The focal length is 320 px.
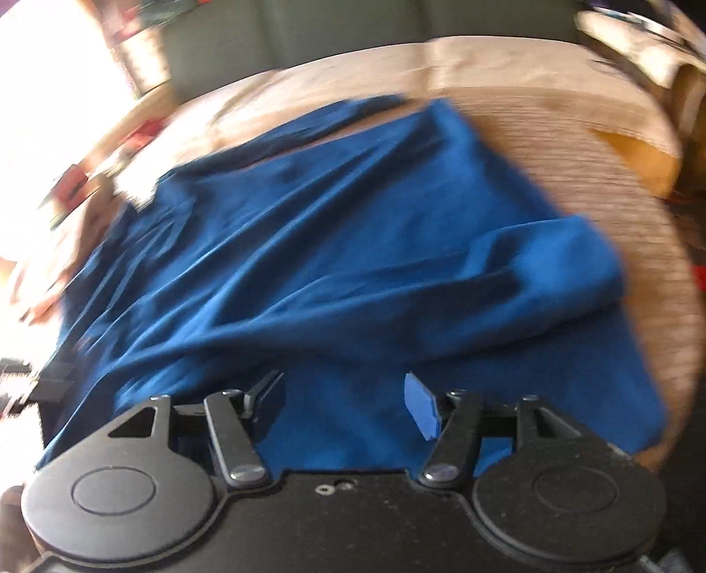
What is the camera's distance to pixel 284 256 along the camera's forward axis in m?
0.319

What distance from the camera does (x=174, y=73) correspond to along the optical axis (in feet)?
3.679

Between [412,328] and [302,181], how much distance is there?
26.0cm

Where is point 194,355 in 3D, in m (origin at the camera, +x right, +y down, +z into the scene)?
(-0.131, 0.045, 0.257)

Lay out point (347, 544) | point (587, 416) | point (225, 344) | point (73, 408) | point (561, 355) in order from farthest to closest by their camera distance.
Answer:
point (73, 408) > point (225, 344) > point (561, 355) > point (587, 416) > point (347, 544)

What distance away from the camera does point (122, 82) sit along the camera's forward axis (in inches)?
40.92

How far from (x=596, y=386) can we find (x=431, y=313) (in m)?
0.134

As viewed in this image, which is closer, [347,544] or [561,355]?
[347,544]

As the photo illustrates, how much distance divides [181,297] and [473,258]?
0.308 meters

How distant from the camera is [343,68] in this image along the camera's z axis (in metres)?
0.800

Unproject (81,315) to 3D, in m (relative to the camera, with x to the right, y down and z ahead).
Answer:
(-0.375, 0.019, 0.353)

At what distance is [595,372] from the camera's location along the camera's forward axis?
0.177 meters

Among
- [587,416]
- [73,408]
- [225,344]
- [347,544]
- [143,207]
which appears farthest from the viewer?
[143,207]

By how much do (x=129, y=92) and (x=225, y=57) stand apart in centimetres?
55.0

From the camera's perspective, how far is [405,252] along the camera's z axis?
28.5 cm

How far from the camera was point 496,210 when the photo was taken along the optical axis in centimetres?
28.0

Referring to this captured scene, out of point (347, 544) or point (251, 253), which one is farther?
point (251, 253)

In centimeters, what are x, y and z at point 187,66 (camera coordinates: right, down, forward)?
(-73.9, -109.8, 109.7)

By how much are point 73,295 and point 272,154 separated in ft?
1.284

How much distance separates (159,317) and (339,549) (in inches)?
14.40

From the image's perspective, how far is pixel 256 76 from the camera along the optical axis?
1.059 metres

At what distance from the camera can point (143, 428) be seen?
70 mm

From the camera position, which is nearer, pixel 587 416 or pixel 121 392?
pixel 587 416
